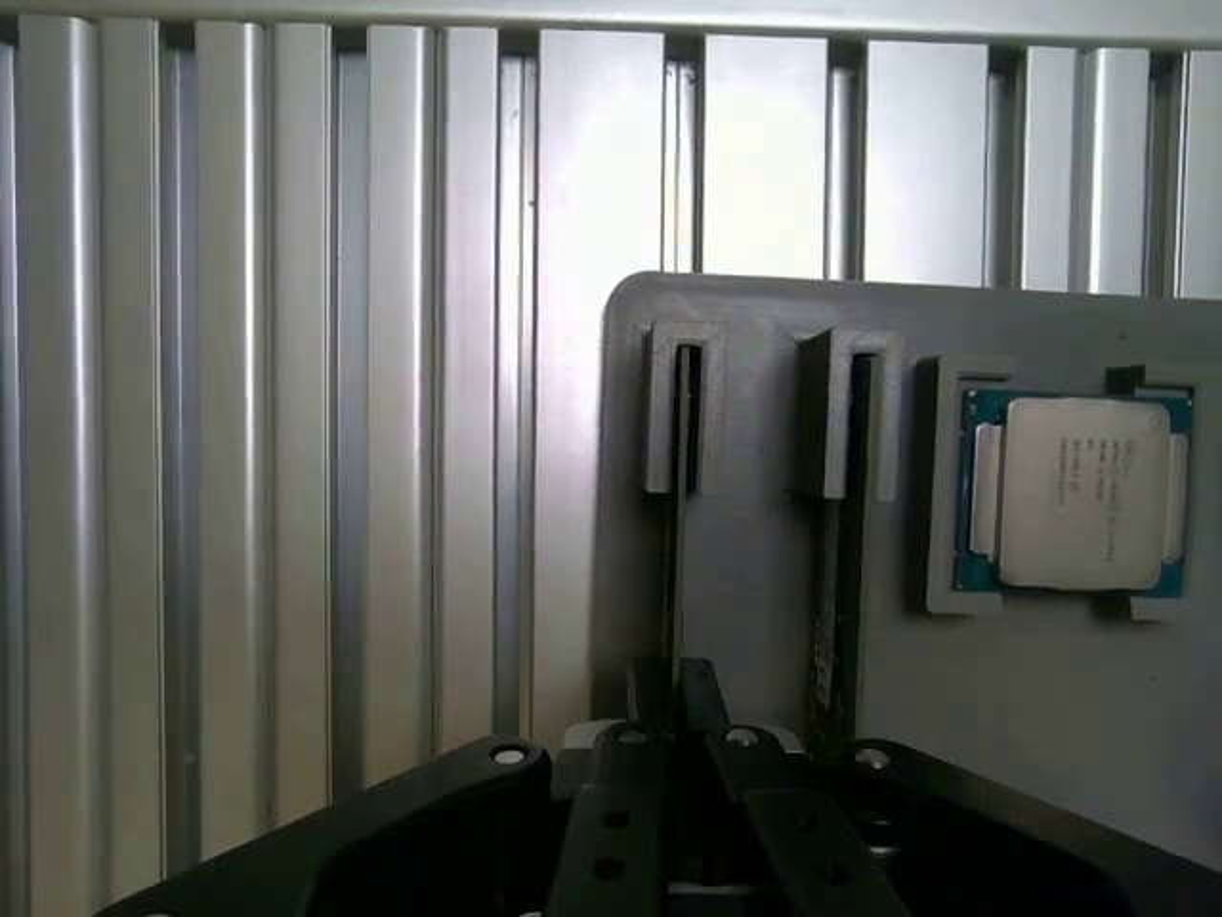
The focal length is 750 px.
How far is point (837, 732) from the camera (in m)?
0.16
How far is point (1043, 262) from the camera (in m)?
0.18
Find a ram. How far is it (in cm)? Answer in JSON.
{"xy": [680, 495], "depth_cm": 15.3}
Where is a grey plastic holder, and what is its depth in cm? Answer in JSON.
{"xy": [762, 574], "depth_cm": 17.4}
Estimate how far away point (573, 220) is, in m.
0.18
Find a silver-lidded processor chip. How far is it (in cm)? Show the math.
Location: (1068, 495)
Edges: (1079, 591), (1092, 398)
Apparent span = √((1092 − 1079)² + (591 − 398)²) = 193 px
Physical span ≈ 4.2 cm
Distance from the camera = focal length × physical span / apparent span = 750 × 4.2 / 193 = 16.3 cm
